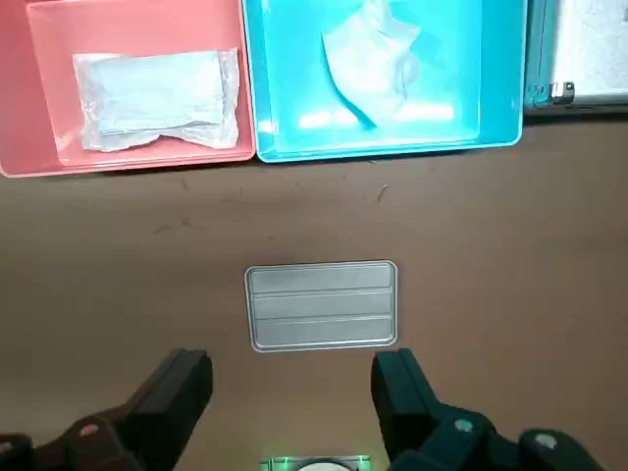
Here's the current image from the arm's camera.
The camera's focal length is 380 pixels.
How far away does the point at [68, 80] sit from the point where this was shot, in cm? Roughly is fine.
54 cm
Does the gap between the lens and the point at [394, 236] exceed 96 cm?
no
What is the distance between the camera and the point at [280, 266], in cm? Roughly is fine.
59 cm
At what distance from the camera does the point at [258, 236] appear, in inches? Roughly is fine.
23 in
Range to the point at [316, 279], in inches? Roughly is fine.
24 in
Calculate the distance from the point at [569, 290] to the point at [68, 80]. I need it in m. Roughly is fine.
0.82 m
